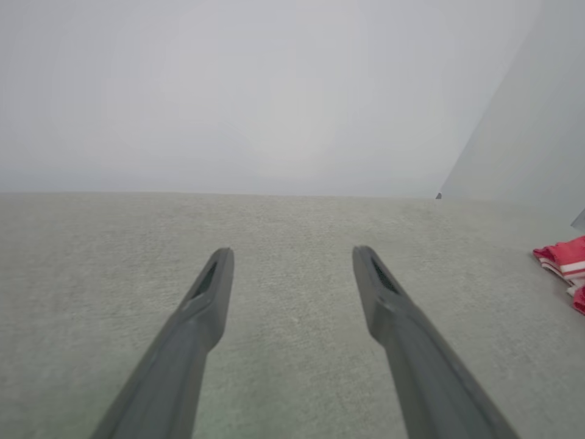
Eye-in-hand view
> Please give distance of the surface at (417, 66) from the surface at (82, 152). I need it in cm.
54.1
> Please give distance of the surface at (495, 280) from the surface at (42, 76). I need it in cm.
51.5
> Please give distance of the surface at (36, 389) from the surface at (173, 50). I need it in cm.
36.6
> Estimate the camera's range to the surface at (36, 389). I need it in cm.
13.8
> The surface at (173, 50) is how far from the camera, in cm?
36.0
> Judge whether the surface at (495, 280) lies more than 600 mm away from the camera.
Nope.
